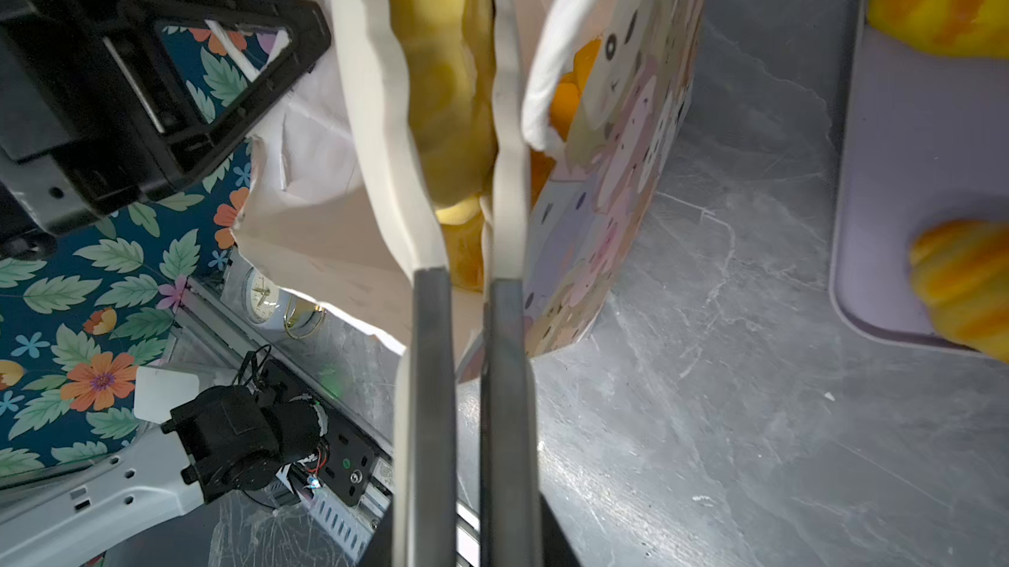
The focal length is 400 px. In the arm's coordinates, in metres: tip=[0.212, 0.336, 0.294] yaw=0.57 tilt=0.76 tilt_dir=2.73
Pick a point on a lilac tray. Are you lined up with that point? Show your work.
Lilac tray: pixel (923, 173)
Where the gripper would land if lowered straight down: (462, 510)
Gap right in the image ≈ 0.204 m
Gap up in the image ≈ 0.141 m
Image right, in the arm's axes = (cos(yaw), sin(yaw)) = (cos(0.57), sin(0.57)) = (0.842, 0.540)
Image up, in the arm's axes = (-sin(yaw), cos(yaw)) = (-0.540, 0.842)
Move = gap right × image right + gap up × image up = 0.204 × (0.842, 0.540) + 0.141 × (-0.540, 0.842) = (0.096, 0.229) m
Goal = tip + move = (0.212, 0.336) + (0.096, 0.229) = (0.308, 0.565) m
Distance to move = √(0.096² + 0.229²) = 0.248 m
Lined up (within 0.02 m)? 0.248 ≥ 0.02, so no
